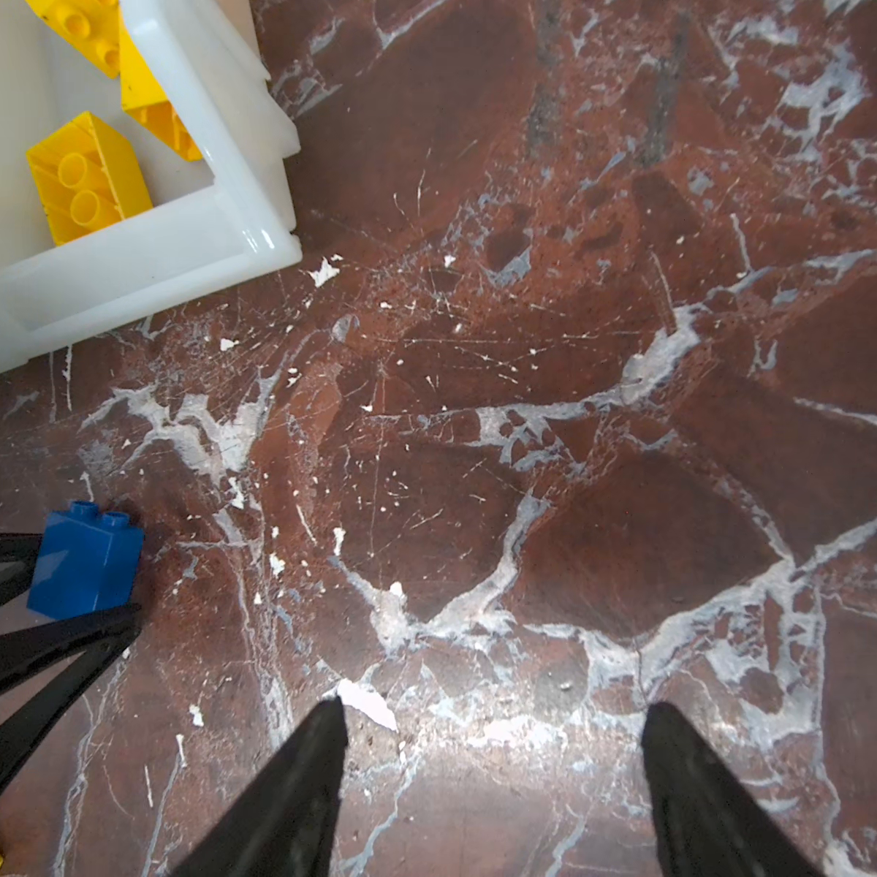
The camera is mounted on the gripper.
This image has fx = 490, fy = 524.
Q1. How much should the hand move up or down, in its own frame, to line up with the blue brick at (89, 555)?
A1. It's 39 mm down in the gripper's frame.

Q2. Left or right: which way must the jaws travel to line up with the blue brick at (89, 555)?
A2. I'd say left.

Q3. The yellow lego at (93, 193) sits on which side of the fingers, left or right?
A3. Going by the photo, left.

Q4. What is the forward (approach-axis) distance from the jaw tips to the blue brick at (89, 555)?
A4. The blue brick at (89, 555): 96 mm.

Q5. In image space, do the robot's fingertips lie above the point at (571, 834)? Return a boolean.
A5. True.

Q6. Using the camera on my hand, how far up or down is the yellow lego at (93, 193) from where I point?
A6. Offset is 82 mm up.

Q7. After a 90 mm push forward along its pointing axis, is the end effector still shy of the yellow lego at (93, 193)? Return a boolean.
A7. true

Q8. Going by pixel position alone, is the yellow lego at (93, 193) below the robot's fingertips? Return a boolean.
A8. False.

